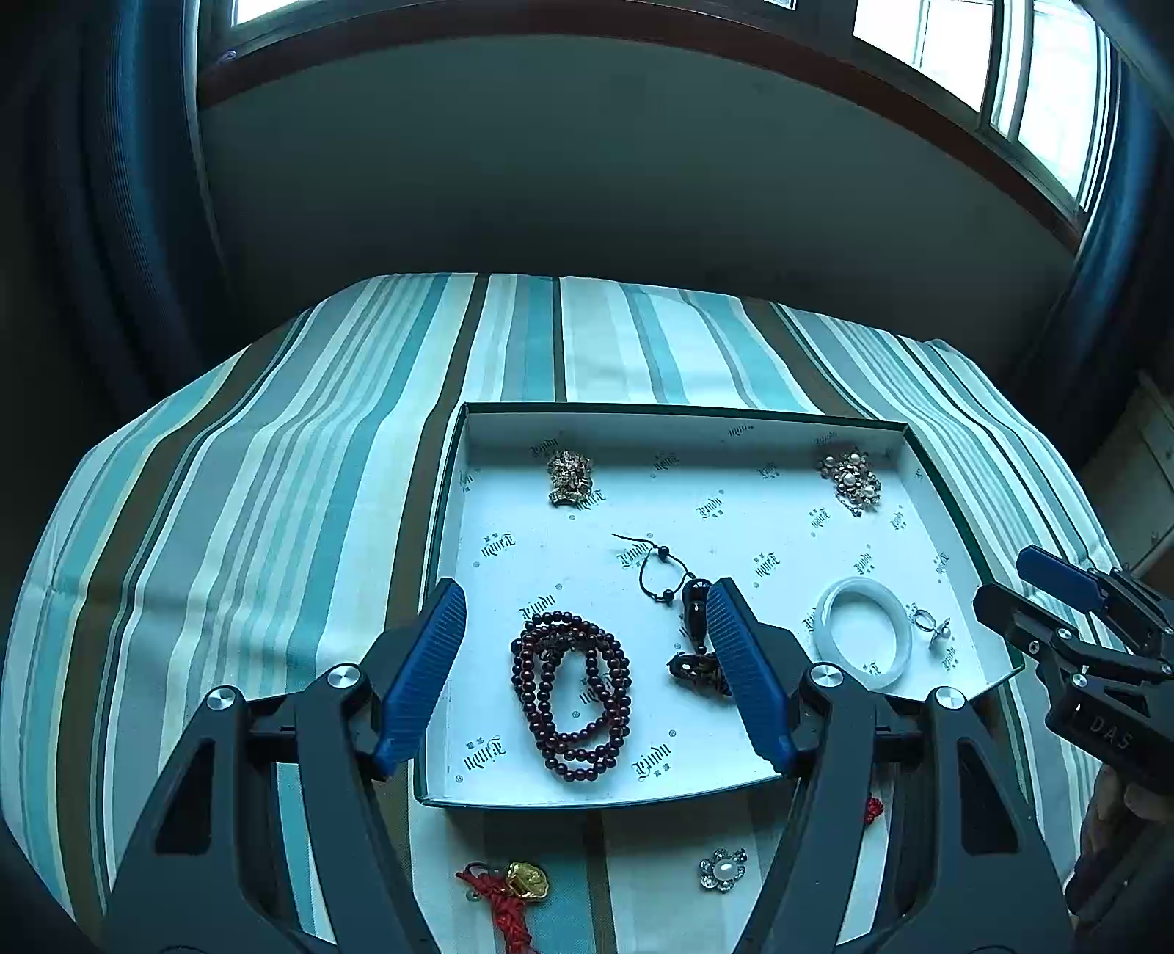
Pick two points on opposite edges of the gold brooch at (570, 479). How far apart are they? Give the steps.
True size ≈ 3.3 cm
Edges: (570, 450), (570, 505)
Size in pixels = 505 - 450 = 55 px
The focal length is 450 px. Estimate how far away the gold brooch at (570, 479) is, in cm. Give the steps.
Distance from the camera = focal length · true size / size in pixels = 450 · 3.3 / 55 = 27.0 cm
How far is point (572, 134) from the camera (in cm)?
52.7
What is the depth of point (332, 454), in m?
0.268
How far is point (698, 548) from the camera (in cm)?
24.6
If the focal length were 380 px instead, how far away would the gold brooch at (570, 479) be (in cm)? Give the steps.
Distance from the camera = focal length · true size / size in pixels = 380 · 3.3 / 55 = 22.8 cm
